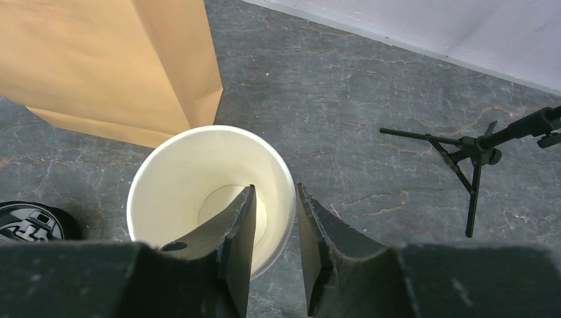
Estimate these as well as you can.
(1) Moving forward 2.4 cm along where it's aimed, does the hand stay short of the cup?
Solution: yes
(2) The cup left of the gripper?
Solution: yes
